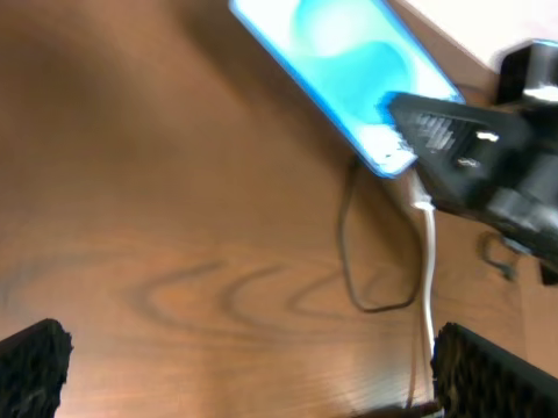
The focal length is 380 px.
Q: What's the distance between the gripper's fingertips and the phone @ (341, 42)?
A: about 20.6 cm
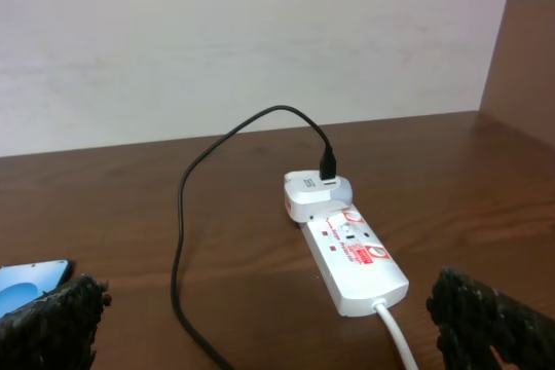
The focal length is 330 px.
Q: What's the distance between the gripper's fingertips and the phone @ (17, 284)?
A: about 32.0 cm
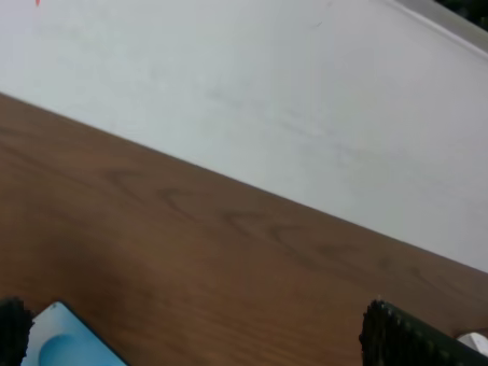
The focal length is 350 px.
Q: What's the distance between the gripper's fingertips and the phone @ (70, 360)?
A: about 29.8 cm
